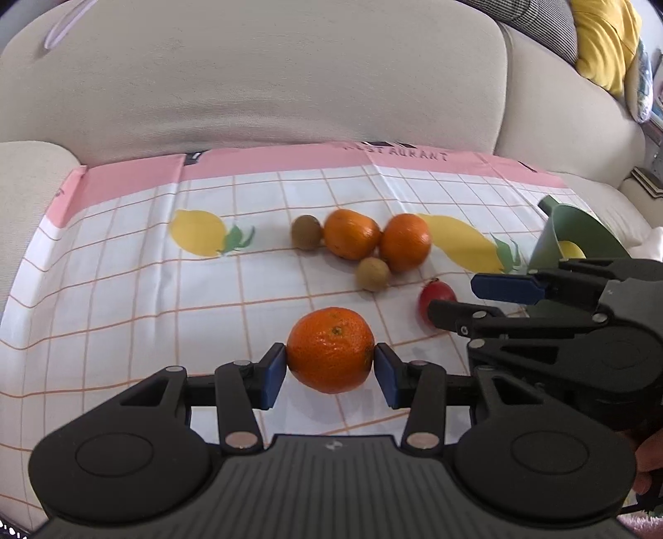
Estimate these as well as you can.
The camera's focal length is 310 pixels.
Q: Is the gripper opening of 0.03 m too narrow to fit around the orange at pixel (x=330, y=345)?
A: Yes.
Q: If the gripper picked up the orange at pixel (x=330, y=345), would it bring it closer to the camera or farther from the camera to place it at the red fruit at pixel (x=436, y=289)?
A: Farther.
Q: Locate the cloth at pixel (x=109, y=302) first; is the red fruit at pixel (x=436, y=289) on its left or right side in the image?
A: Right.
